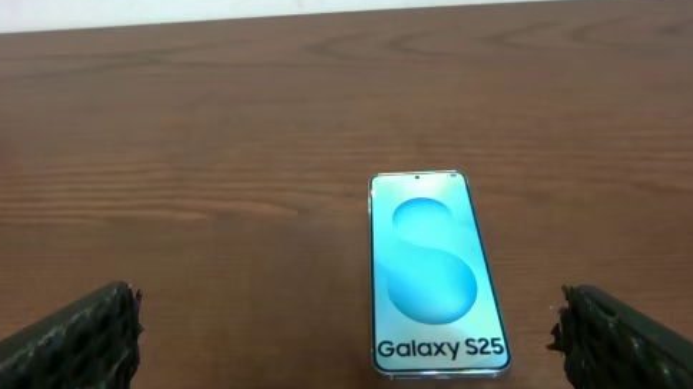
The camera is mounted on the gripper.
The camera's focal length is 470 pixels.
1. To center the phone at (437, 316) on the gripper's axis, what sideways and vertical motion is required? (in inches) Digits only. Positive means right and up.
(1.9, -4.7)
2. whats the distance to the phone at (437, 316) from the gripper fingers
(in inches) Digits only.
6.8
